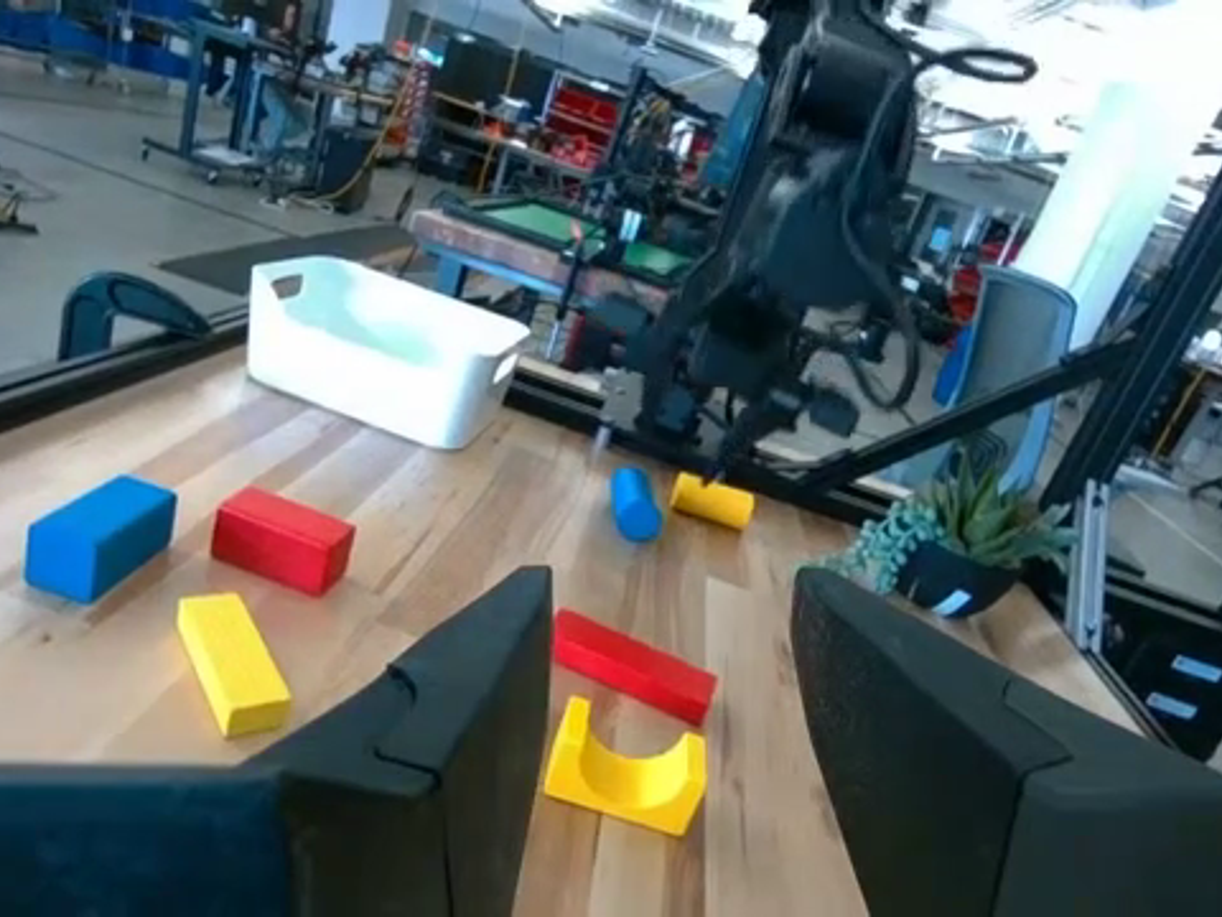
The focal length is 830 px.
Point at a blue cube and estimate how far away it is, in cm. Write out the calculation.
Position in the image: (100, 536)
Opposite edges: (79, 500), (121, 576)
Size in the image = sqrt((121 - 79)^2 + (576 - 500)^2) = 87 px
True size: about 3.8 cm
Distance = focal length * true size / size in the image = 830 * 3.8 / 87 = 36.3 cm
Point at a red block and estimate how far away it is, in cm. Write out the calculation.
Position in the image: (276, 538)
Opposite edges: (216, 515), (345, 564)
Size in the image = sqrt((345 - 216)^2 + (564 - 515)^2) = 138 px
True size: about 6.6 cm
Distance = focal length * true size / size in the image = 830 * 6.6 / 138 = 39.7 cm
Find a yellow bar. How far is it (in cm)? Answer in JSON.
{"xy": [245, 691], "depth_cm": 31.7}
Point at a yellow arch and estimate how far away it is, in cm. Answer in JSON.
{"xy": [642, 790], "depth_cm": 34.3}
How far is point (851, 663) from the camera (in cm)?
8.8
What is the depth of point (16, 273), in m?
3.064
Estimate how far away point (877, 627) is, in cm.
8.7
